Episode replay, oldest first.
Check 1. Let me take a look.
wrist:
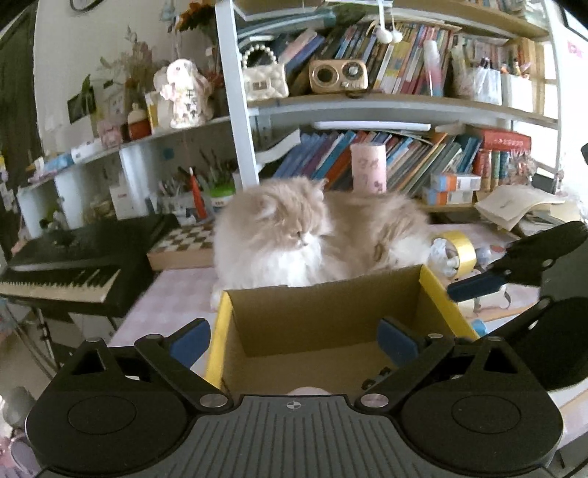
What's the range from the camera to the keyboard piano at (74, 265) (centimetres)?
63.4 cm
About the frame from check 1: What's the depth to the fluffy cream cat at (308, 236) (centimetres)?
43.4 cm
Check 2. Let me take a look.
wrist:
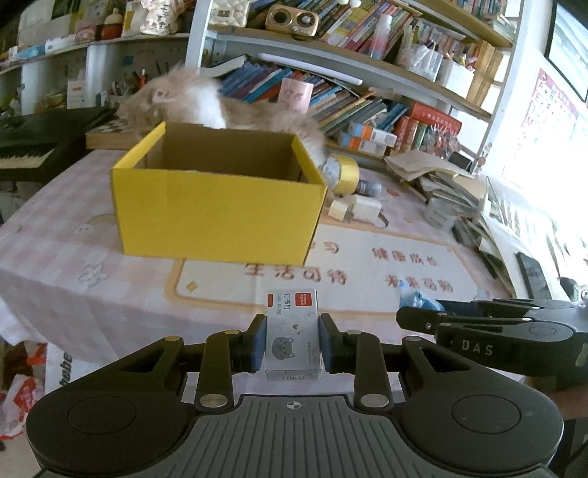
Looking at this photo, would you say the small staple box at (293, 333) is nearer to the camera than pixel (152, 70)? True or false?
true
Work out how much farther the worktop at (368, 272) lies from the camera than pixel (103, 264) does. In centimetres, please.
10.9 cm
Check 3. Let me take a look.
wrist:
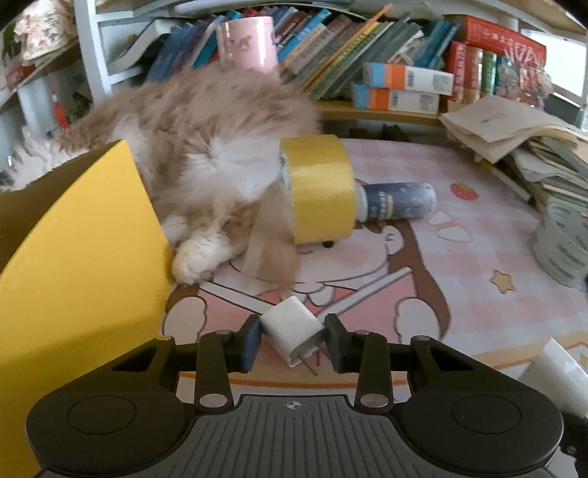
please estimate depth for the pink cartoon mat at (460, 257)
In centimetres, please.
21.0 cm
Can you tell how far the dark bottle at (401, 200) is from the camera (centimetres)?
22.8 cm
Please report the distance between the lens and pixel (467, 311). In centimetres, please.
17.2 cm
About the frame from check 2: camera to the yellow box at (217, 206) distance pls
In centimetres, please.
28.8 cm
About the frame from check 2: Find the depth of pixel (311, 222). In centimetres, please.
32.4 cm
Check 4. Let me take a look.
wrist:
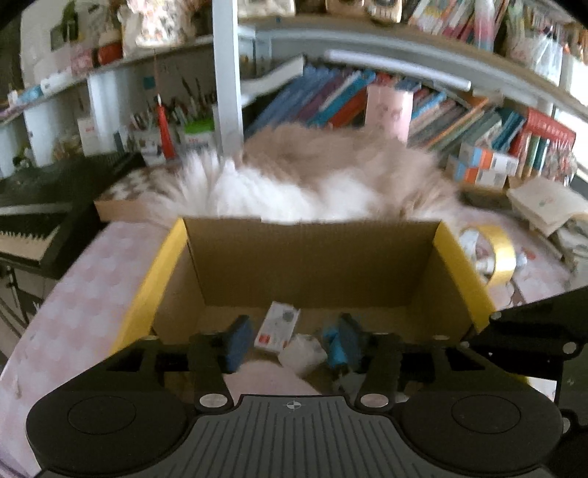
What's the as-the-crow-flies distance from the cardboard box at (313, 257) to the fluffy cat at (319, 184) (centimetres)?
11.6 cm
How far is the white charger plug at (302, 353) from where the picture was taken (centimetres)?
23.4 cm
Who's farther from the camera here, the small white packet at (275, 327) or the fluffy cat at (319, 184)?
the fluffy cat
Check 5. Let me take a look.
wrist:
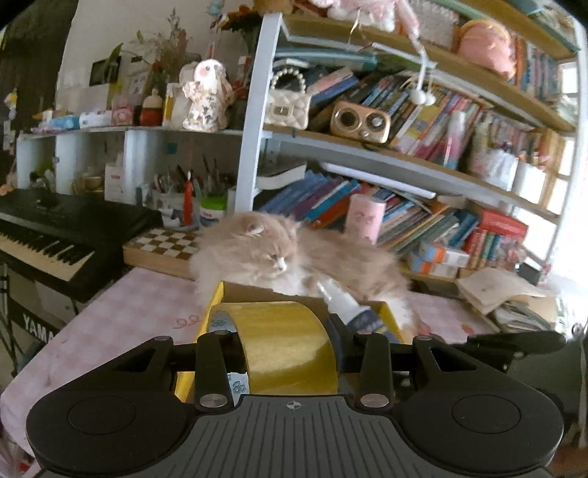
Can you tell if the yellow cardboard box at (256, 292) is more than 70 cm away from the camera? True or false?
false
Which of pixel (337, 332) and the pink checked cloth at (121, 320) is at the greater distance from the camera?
the pink checked cloth at (121, 320)
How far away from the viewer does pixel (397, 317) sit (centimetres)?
48.6 cm
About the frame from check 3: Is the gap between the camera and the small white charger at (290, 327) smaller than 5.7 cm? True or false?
false
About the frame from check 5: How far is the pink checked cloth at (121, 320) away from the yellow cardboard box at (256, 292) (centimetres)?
26.2 cm
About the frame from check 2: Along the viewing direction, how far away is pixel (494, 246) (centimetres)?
50.8 cm
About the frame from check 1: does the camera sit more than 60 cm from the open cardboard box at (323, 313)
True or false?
false
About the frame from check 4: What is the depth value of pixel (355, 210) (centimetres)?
32.3 cm
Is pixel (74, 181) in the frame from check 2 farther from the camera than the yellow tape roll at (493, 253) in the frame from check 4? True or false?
true
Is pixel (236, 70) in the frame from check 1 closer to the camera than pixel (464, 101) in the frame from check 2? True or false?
true
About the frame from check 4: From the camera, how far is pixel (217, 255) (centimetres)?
25.0 cm
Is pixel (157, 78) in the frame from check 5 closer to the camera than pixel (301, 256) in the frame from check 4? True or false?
false
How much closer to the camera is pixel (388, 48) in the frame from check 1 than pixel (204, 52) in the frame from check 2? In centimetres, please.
12.7 cm
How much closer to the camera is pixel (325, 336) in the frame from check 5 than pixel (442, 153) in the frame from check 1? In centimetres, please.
55.3 cm
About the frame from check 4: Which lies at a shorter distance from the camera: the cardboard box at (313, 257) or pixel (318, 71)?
the cardboard box at (313, 257)
